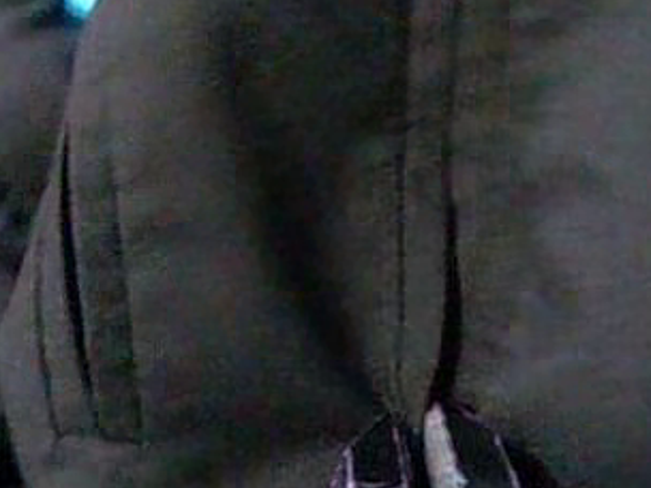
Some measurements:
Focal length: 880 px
Query: Measure the spot at pixel (371,174) to the spot at pixel (649,39), straight line. (in m) Just the number.
Result: 0.033
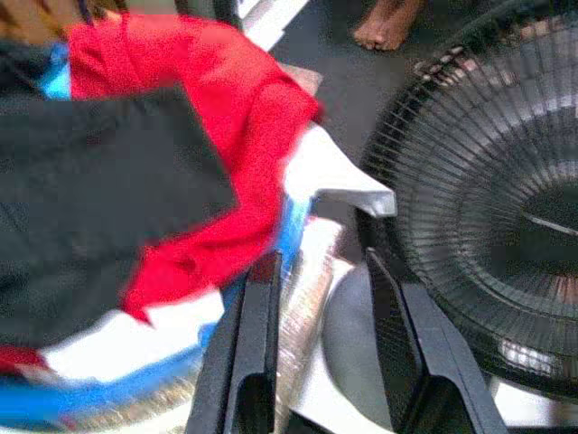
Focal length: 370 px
Query: Measure the spot at pixel (256,393) to the spot at pixel (482,266), straight line. (in m) Just the number.
Result: 0.299
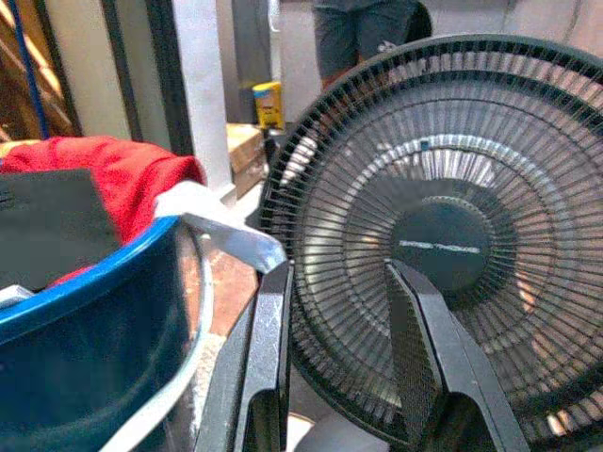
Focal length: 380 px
Query: Measure the spot at pixel (431,90) to the spot at pixel (528,315), straight line. (in m) Just the number.
Result: 0.195
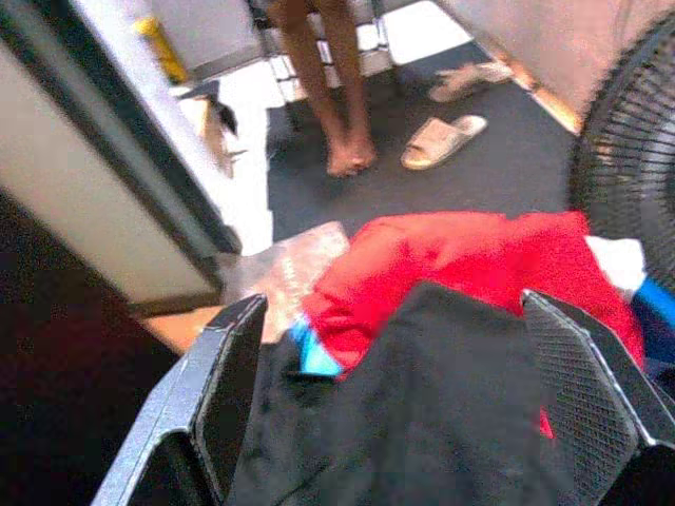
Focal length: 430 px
Query: Measure the spot at pixel (593,152) to the spot at pixel (192,319), straight line. (in m) Just the number.
Result: 0.929
